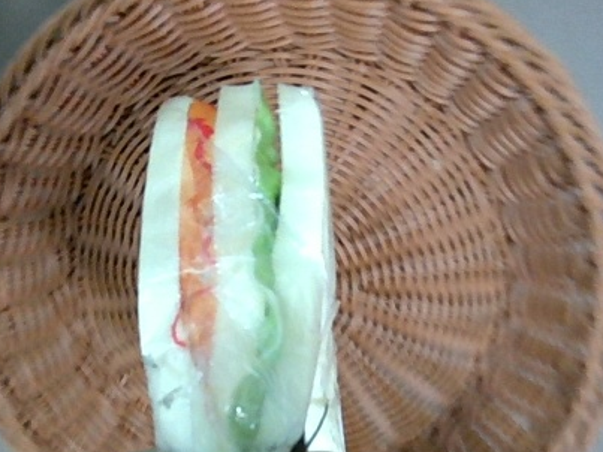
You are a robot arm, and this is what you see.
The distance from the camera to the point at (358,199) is 27.1 cm.
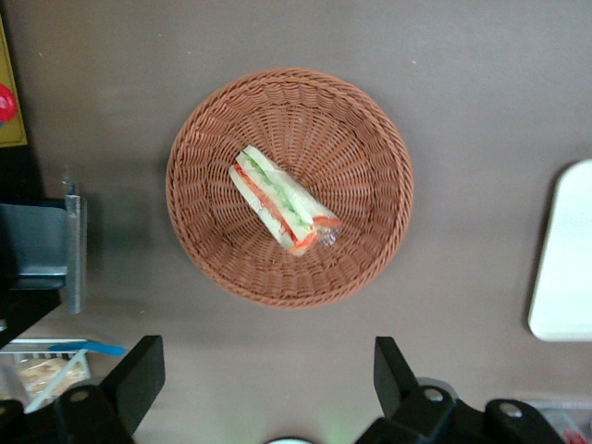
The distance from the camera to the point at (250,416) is 61.8 cm.
